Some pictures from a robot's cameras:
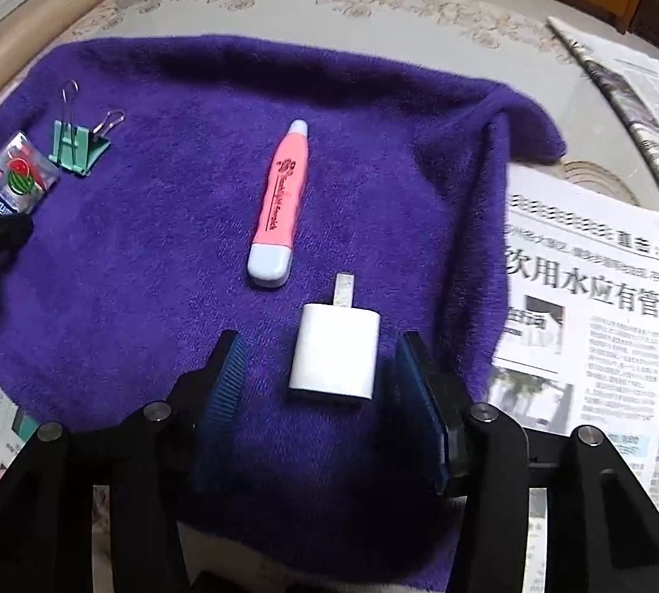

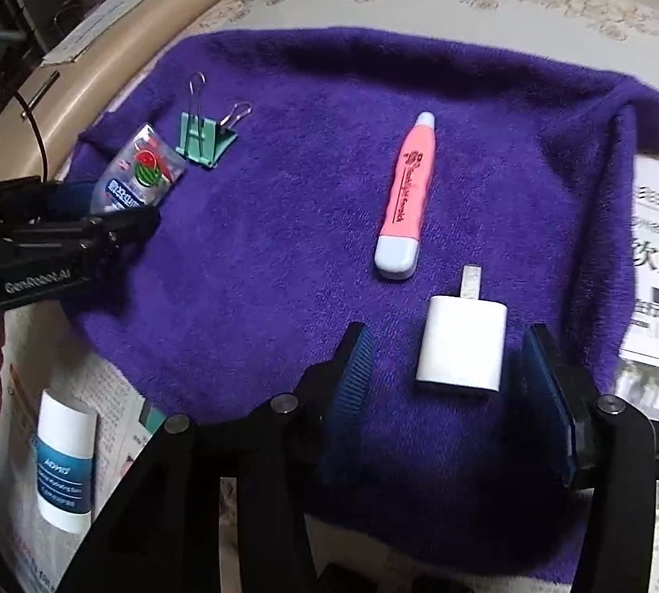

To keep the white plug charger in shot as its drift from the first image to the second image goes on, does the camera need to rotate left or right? right
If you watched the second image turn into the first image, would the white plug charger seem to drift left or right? left
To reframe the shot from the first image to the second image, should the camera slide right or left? left
